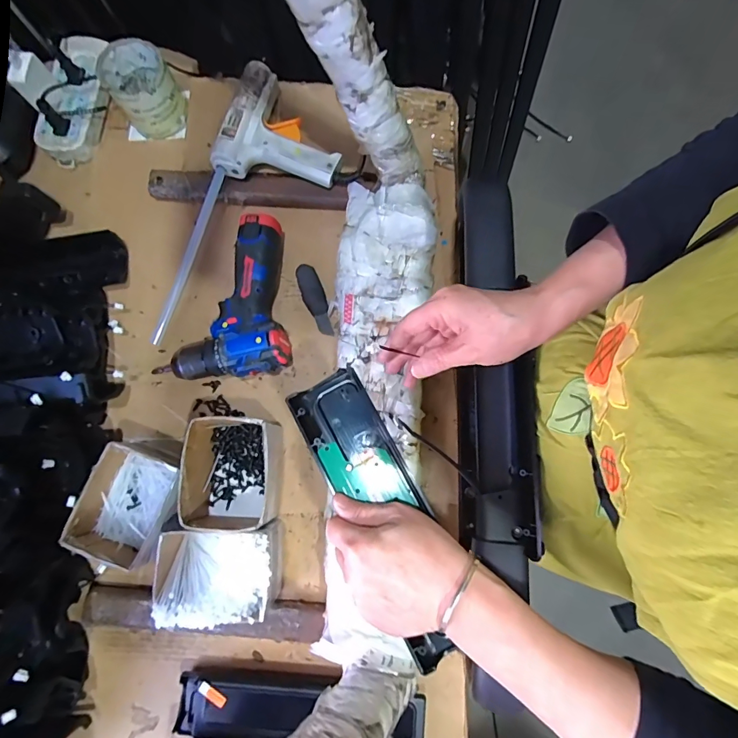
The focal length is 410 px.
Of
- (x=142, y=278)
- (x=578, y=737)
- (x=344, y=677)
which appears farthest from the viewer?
(x=142, y=278)

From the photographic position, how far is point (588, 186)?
1.911 m

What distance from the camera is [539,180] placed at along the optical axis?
1.707 m

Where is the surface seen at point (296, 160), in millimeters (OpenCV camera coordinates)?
(-97, -280, 550)

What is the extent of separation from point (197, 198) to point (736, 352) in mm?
607

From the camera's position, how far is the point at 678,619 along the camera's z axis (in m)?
0.189

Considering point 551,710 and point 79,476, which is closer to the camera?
point 551,710

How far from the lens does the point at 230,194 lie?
57.0 centimetres

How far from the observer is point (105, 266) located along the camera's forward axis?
1.831 feet

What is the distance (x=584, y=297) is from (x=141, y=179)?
61.2 centimetres

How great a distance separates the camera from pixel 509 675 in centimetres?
27.1

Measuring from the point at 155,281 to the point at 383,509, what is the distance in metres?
0.454

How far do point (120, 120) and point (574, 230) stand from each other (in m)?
0.671

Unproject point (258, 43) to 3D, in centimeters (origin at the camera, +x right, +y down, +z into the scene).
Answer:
(-22.4, -65.9, 82.9)

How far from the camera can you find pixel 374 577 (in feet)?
0.978

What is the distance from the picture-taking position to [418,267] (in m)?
0.508

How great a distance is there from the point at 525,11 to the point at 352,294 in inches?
34.08

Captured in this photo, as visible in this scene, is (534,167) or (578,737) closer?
(578,737)

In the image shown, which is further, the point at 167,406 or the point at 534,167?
the point at 534,167

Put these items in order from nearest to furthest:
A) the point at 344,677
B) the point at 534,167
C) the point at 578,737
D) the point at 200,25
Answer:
the point at 578,737 < the point at 344,677 < the point at 200,25 < the point at 534,167

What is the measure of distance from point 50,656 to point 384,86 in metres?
0.687

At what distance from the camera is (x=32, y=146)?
0.593 meters

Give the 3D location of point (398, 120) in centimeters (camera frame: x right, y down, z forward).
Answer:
(3.3, -27.8, 46.0)
